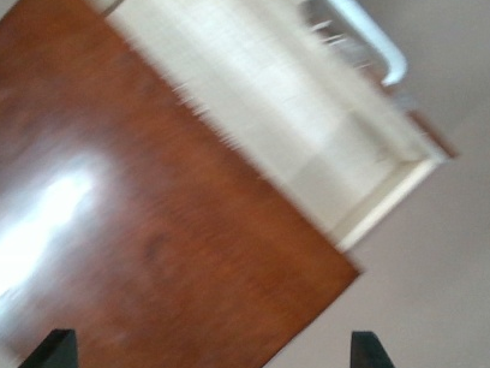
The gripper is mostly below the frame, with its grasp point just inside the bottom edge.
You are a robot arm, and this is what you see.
Seen from the camera, the drawer at 264,90 lies at a depth of 46 centimeters.
Projected onto the approach axis, the distance from the fingertips to the box at 94,235 comes to 21 centimeters.
To line up with the drawer at 264,90, the gripper must shift right.
